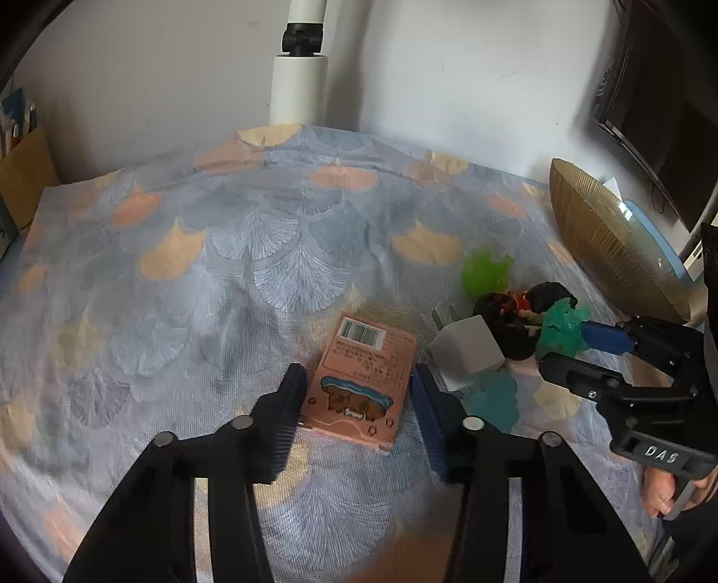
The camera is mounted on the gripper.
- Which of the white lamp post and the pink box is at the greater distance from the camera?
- The white lamp post is more distant.
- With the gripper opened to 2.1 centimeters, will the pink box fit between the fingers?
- no
